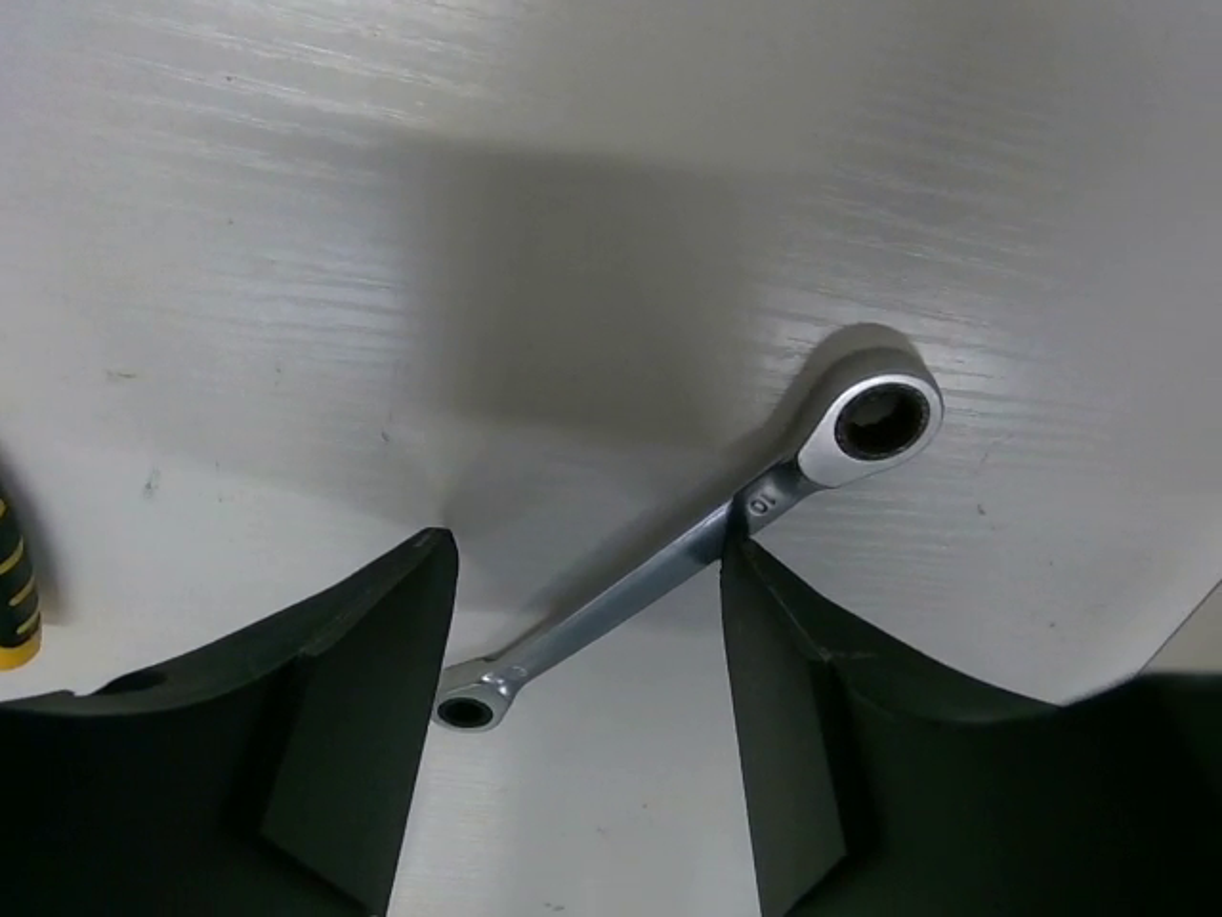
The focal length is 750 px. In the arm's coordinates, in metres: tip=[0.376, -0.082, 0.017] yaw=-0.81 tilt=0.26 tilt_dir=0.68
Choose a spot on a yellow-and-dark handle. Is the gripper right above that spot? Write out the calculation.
Yellow-and-dark handle: pixel (20, 591)
Where the gripper would land: (580, 534)
Error right in the image ≈ -0.114 m
Error up in the image ≈ -0.008 m
Image right, in the arm's axes = (cos(yaw), sin(yaw)) = (cos(-0.81), sin(-0.81)) = (0.689, -0.724)
Image up, in the arm's axes = (-sin(yaw), cos(yaw)) = (0.724, 0.689)
Move = error right · image right + error up · image up = -0.114 · (0.689, -0.724) + (-0.008) · (0.724, 0.689) = (-0.084, 0.077) m
Target = tip + move = (0.376, -0.082) + (-0.084, 0.077) = (0.292, -0.005) m
Distance to move = √((-0.084)² + 0.077²) = 0.114 m
Lined up (within 0.02 m)? 0.114 ≥ 0.02, so no
